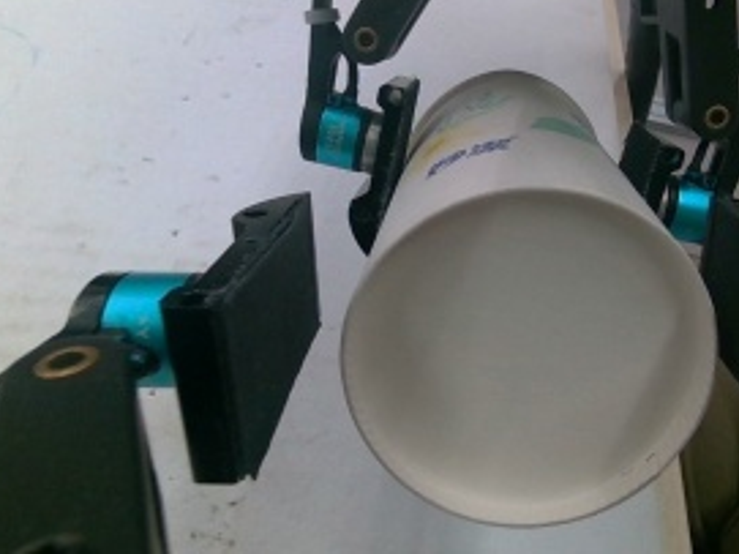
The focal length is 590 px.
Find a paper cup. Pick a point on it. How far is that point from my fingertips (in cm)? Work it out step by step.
Where the fingertips would meet: at (506, 265), depth: about 11.4 cm
Paper cup: at (530, 339), depth: about 7.3 cm
Ahead = object depth - fingertip depth = 7.3 - 11.4 = -4.1 cm
Right of the fingertips: about 0.0 cm
Down from the fingertips: about 0.7 cm
Distance = sqrt(ahead^2 + right^2 + down^2) = sqrt((-4.1)^2 + 0.0^2 + 0.7^2) = 4.2 cm
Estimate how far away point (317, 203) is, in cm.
26.8
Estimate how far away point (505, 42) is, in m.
0.352
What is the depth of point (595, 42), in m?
0.363
